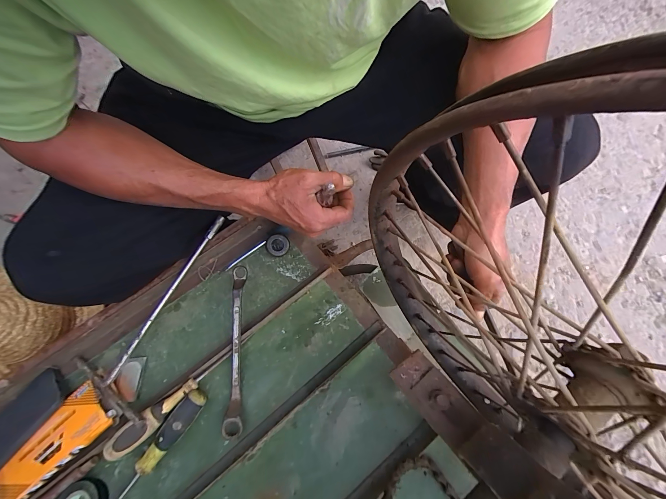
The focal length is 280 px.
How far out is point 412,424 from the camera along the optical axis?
0.342 m

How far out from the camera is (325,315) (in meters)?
0.420

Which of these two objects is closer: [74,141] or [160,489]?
[74,141]

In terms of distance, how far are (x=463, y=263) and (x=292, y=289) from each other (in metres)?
0.254

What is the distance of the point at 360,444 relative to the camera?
33.8 centimetres

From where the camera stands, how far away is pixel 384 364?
1.243ft

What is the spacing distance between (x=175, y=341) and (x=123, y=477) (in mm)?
172

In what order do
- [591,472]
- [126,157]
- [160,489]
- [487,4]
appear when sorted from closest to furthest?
[591,472], [487,4], [126,157], [160,489]

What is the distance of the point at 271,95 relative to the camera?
305 mm

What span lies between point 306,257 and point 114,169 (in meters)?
0.276

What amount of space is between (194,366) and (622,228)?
112.8cm

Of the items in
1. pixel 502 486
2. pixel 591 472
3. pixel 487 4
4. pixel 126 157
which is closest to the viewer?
pixel 502 486

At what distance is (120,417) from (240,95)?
443 mm

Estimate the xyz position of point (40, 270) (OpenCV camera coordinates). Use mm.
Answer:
(-359, 25, 345)

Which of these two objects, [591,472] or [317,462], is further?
[317,462]

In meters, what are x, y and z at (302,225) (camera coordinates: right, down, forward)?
(-0.038, -0.030, 0.354)

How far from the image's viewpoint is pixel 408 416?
346mm

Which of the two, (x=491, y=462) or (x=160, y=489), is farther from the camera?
(x=160, y=489)

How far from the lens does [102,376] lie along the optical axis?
0.413 metres

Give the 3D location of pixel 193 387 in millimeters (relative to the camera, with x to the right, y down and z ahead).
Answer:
(-189, 187, 382)

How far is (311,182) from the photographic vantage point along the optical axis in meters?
0.336

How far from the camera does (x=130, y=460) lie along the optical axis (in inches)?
14.78

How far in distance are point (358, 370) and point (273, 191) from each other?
25.9cm
